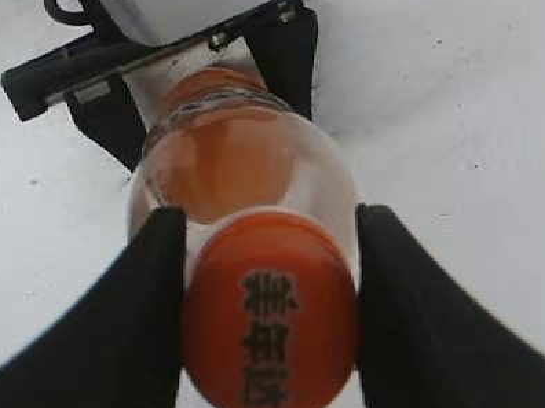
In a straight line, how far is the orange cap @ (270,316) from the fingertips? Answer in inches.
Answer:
approx 0.7 in
